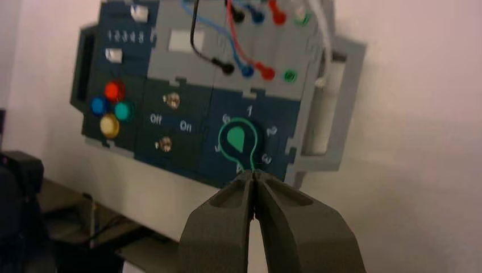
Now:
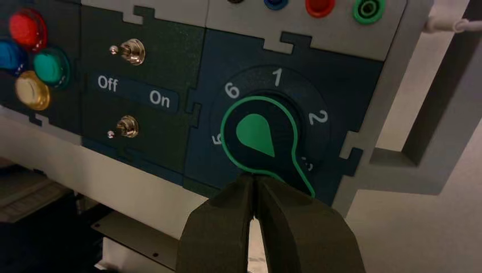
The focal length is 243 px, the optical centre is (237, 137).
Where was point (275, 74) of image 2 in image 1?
[248, 110]
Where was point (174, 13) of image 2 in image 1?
[197, 80]
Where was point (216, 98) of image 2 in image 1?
[217, 123]
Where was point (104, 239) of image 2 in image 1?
[124, 263]
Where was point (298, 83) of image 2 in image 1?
[260, 113]
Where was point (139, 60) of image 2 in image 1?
[176, 105]
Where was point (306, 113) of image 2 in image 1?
[265, 129]
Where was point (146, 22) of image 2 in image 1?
[181, 86]
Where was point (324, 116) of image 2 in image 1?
[274, 130]
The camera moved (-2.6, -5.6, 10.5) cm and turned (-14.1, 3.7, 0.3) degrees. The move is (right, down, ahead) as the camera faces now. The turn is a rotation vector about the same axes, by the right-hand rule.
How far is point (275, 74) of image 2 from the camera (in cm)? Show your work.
In image 1: (248, 110)
Lens distortion: small
Without the rotation = (248, 110) rotated by (14.1, -3.7, -0.3) degrees = (232, 46)
Disparity in x = 232 - 275 = -43 px
Pixels from centre = 232 - 237 = -5 px
Depth = (focal length × move right - pixels from centre × move ahead) / disparity = (243 × (-2.6) - (-5) × 10.5) / (-43) = (-631.8 - (-52.5)) / (-43) = -579.3 / (-43) = 13.5 cm
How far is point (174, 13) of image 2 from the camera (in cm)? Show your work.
In image 1: (197, 80)
Lens distortion: small
Without the rotation = (197, 80) rotated by (14.1, -3.7, -0.3) degrees = (175, 11)
Disparity in y = 11 - 13 = -2 px, too small to triangulate
Estimated depth ≈ 14.8 cm
